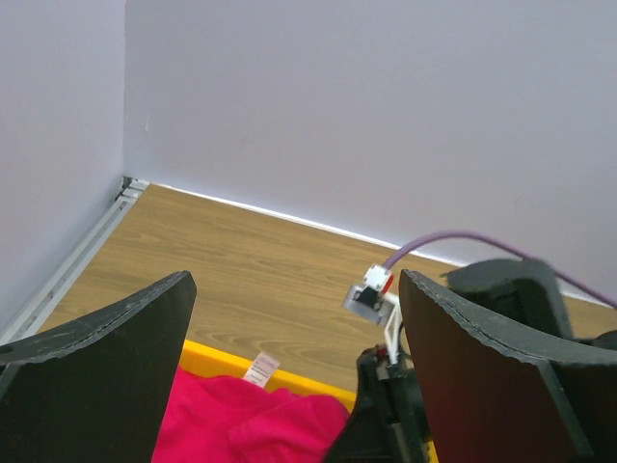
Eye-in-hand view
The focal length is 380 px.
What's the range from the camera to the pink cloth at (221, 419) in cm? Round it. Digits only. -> 37
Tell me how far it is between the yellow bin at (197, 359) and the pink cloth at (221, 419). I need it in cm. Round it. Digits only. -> 6
